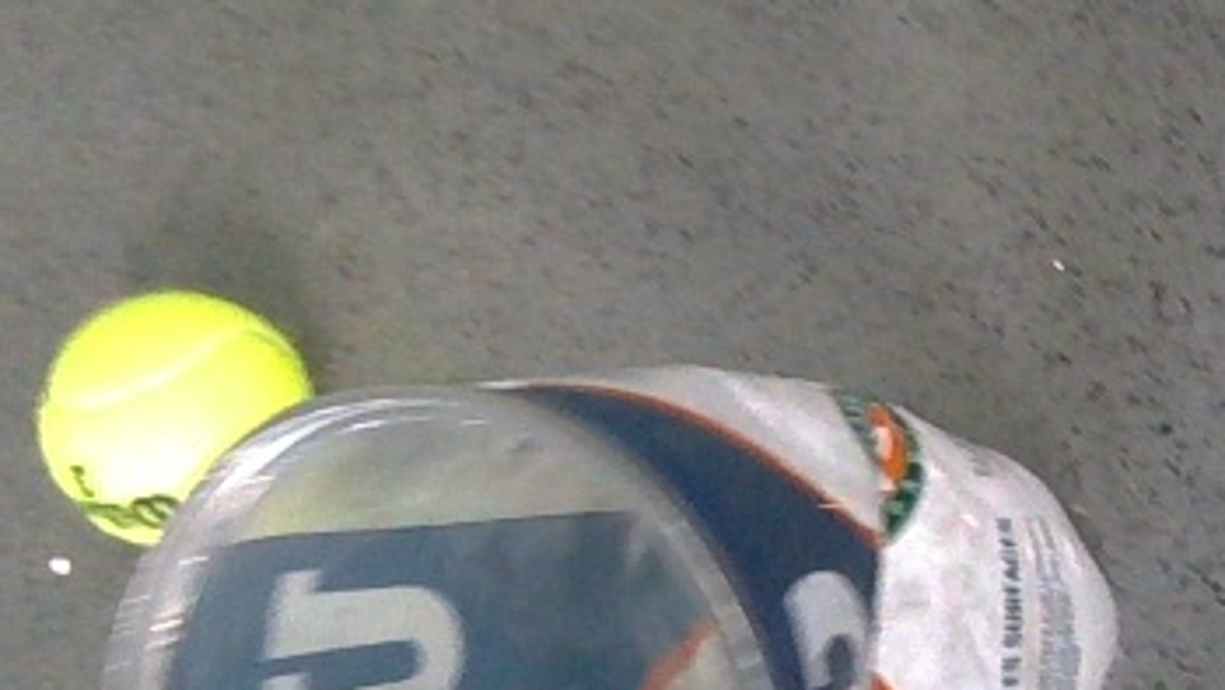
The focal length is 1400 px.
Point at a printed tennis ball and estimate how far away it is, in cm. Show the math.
Location: (162, 376)
Edge pixels: (59, 489), (247, 310)
Apparent size = √((247 − 59)² + (489 − 310)²) = 260 px
Actual size ≈ 6.6 cm
Distance from the camera = focal length × actual size ÷ apparent size = 1400 × 6.6 ÷ 260 = 35.5 cm
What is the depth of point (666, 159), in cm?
35.6
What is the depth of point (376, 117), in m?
0.394
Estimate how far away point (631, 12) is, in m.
0.361
